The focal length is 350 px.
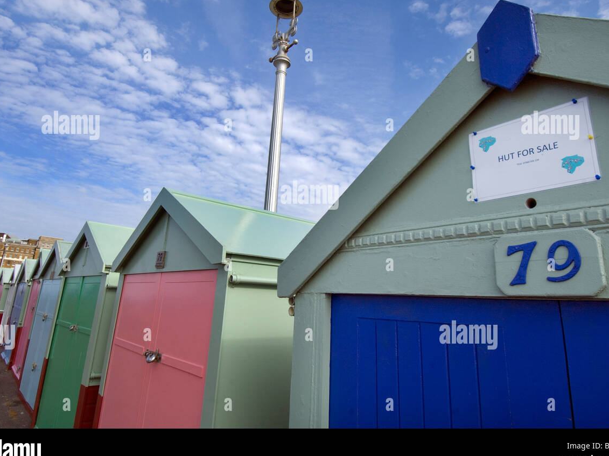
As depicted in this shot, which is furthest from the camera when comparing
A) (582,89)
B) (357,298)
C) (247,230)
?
(247,230)

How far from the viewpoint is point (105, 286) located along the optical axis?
6.82 meters

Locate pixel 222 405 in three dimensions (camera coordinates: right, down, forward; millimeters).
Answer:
(-803, 1732, 3477)

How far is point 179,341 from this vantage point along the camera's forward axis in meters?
4.20

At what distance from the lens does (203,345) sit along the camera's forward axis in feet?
12.5

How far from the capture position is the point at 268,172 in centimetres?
1151

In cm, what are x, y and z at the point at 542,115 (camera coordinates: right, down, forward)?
(125, -59, 182)

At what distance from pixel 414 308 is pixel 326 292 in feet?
2.38

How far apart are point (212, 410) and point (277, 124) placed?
31.6 feet

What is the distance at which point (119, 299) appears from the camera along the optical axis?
599cm

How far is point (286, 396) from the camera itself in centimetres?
404

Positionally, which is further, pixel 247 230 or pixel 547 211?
pixel 247 230

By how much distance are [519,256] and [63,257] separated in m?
11.1

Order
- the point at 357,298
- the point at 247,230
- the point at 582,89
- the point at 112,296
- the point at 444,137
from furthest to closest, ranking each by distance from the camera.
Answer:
the point at 112,296 → the point at 247,230 → the point at 357,298 → the point at 444,137 → the point at 582,89

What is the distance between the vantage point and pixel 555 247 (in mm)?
1679

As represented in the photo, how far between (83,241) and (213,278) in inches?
246

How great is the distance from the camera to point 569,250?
1.63 m

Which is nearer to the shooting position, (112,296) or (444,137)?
(444,137)

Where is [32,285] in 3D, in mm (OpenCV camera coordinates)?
(-10722, 2255, 14030)

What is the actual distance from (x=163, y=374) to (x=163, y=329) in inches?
21.3

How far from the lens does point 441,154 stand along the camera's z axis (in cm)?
221

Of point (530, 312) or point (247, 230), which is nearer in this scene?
point (530, 312)
